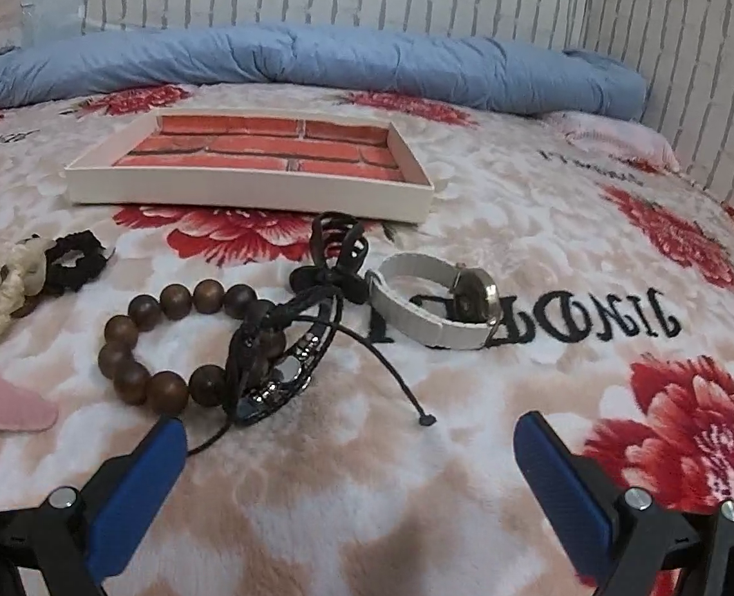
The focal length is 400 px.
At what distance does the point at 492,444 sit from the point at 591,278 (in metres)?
0.212

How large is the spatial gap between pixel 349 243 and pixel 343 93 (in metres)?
0.698

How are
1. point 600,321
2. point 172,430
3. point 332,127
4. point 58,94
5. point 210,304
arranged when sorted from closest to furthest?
point 172,430, point 210,304, point 600,321, point 332,127, point 58,94

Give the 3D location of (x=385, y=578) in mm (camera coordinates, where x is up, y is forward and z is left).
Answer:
(-95, 110, -8)

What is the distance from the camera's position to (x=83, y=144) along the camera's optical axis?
41.0 centimetres

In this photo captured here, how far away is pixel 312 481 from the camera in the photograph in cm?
13.9

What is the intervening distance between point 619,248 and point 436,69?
676 mm

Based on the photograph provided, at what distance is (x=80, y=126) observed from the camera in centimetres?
48.4

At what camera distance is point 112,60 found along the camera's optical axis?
26.78 inches

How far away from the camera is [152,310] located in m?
0.191

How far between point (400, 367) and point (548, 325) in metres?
0.117

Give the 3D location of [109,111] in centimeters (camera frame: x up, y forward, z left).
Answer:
(35.0, 56.1, 47.4)

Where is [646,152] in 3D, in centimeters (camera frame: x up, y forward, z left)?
(38.8, 82.3, -76.0)

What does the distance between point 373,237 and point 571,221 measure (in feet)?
0.793

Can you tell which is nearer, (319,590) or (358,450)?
(319,590)

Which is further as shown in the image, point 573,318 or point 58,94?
point 58,94

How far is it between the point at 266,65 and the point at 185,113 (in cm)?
42.4

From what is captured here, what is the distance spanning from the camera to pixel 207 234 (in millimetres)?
277

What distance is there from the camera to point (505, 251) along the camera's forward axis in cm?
31.9

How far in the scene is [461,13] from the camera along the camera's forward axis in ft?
3.567

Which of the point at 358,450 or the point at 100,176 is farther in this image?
the point at 100,176

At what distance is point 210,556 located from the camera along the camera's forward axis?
0.107m

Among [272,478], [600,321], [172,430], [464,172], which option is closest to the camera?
[172,430]
